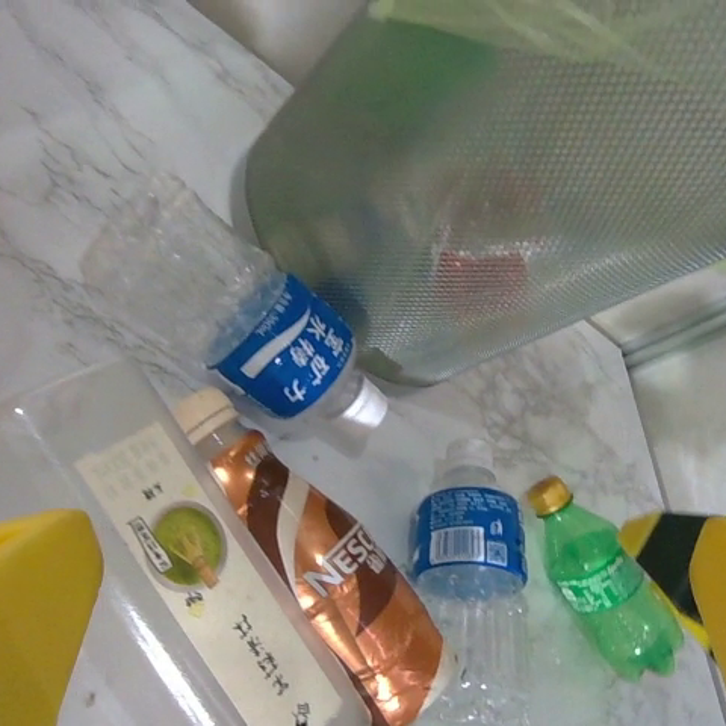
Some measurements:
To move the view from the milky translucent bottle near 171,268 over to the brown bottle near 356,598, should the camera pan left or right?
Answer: right
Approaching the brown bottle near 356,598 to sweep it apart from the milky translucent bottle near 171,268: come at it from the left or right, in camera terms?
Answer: left
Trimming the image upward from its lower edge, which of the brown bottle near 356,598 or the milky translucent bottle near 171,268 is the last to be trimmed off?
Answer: the milky translucent bottle
